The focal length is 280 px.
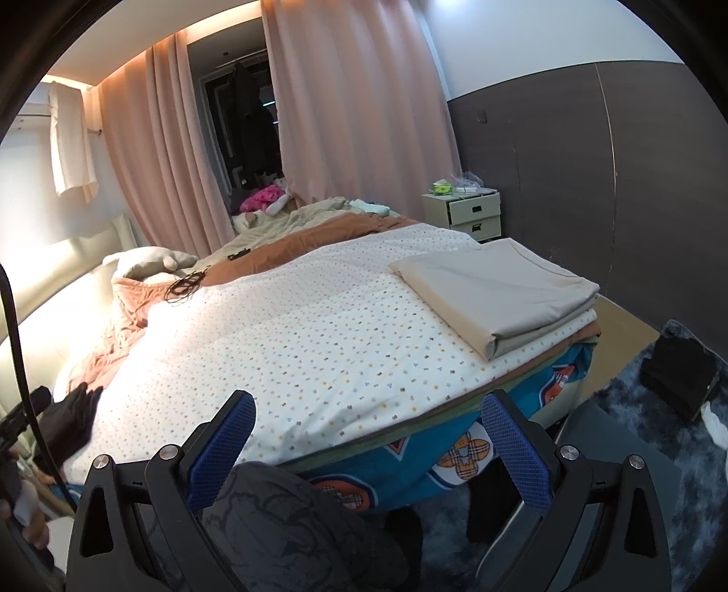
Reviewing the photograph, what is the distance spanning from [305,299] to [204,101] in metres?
2.84

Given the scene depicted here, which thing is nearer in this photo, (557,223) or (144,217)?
(557,223)

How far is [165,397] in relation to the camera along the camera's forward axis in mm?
512

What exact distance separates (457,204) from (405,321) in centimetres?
140.1

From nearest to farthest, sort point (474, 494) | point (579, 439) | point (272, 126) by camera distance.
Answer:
point (579, 439) → point (474, 494) → point (272, 126)

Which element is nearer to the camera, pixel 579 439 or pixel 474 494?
pixel 579 439

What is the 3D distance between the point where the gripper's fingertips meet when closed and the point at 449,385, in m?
0.32

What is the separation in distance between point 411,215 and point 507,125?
989 millimetres

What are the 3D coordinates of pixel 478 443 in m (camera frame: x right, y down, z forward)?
(0.220, 0.256, 0.486)

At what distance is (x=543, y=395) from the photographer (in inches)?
19.50

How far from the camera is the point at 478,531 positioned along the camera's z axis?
0.49 m

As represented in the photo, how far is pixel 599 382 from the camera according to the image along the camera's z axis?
0.72m

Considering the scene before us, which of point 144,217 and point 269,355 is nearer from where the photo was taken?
point 269,355

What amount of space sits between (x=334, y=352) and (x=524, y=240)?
1.66 meters

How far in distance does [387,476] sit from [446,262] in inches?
19.31

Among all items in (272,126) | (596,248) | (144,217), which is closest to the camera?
(596,248)

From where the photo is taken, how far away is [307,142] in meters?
1.63

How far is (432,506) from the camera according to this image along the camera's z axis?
23.44 inches

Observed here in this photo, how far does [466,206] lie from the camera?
5.446 ft

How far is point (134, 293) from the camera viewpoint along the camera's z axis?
3.455ft

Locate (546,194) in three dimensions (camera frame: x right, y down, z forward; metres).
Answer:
(1.025, -0.691, 1.273)

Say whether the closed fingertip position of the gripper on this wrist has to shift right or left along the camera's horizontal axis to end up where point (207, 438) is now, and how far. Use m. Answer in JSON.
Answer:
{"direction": "left", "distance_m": 0.054}

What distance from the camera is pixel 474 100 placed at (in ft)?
4.80

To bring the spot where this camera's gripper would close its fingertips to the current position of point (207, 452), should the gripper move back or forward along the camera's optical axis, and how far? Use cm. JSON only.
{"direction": "back", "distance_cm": 5.9}

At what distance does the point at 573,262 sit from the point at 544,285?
1154mm

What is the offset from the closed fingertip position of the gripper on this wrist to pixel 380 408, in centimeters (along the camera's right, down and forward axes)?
(1.8, 10.6, 28.2)

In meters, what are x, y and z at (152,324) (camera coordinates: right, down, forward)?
(-0.966, 0.045, 0.989)
